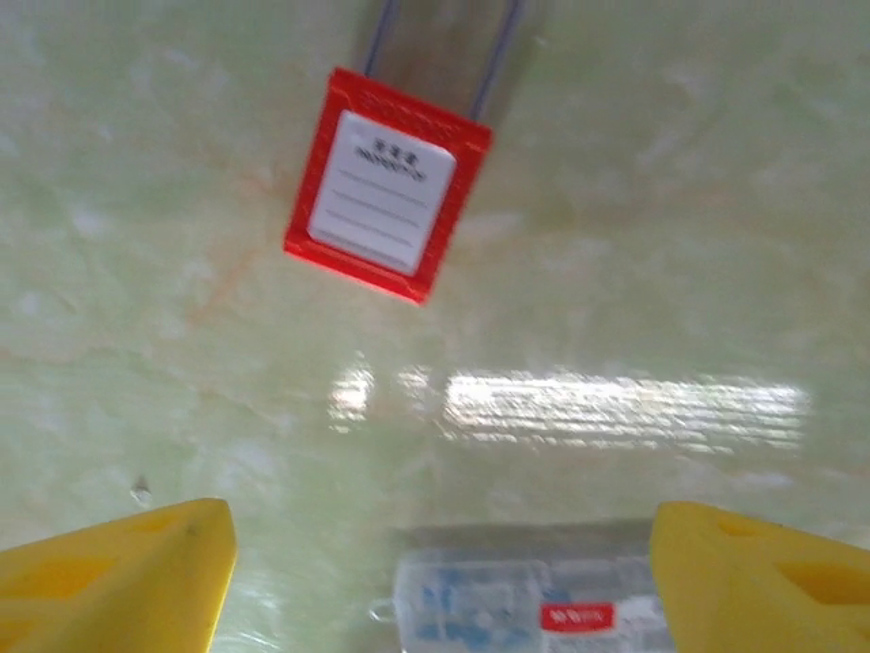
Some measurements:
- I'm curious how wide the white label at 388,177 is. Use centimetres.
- 2.8 cm
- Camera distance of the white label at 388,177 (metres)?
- 0.123 m
